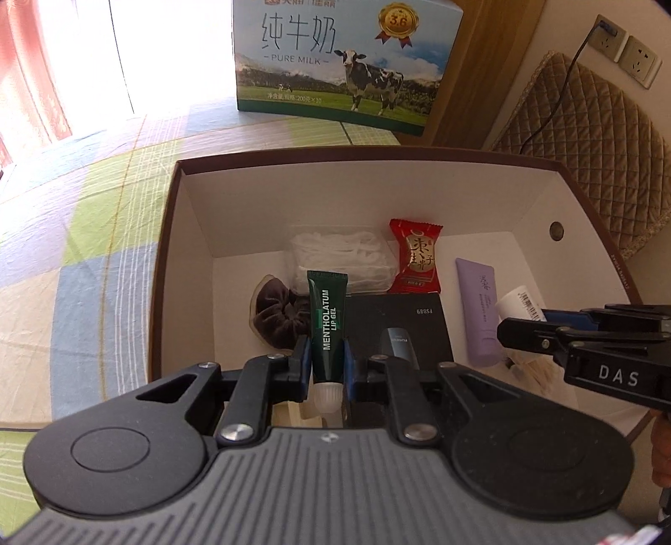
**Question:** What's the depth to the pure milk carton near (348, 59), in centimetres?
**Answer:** 32.0

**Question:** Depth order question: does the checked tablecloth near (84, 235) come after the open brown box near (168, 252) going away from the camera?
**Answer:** yes

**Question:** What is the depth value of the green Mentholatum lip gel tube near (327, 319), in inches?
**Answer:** 5.4

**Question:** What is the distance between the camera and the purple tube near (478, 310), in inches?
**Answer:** 9.8

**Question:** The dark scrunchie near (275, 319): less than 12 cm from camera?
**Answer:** no

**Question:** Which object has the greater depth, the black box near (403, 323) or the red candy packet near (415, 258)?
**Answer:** red candy packet

